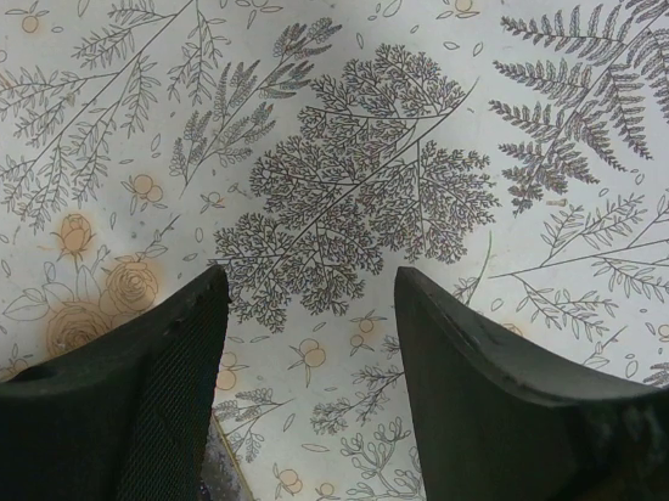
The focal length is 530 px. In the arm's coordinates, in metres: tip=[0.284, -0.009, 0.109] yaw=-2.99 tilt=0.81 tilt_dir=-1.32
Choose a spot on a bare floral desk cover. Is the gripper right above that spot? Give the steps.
Bare floral desk cover: pixel (122, 100)
Spot straight below the gripper: (336, 236)
Error right in the image ≈ -0.107 m
Error up in the image ≈ 0.067 m
Image right, in the arm's axes = (cos(yaw), sin(yaw)) = (cos(-2.99), sin(-2.99)) = (-0.989, -0.151)
Image up, in the arm's axes = (-sin(yaw), cos(yaw)) = (0.151, -0.989)
Move = error right * image right + error up * image up = -0.107 * (-0.989, -0.151) + 0.067 * (0.151, -0.989) = (0.116, -0.050) m
New position = tip + move = (0.284, -0.009) + (0.116, -0.050) = (0.400, -0.059) m
Length of the move = sqrt(0.116^2 + (-0.050)^2) = 0.126 m
Lined up (within 0.02 m)? 0.126 >= 0.02, so no
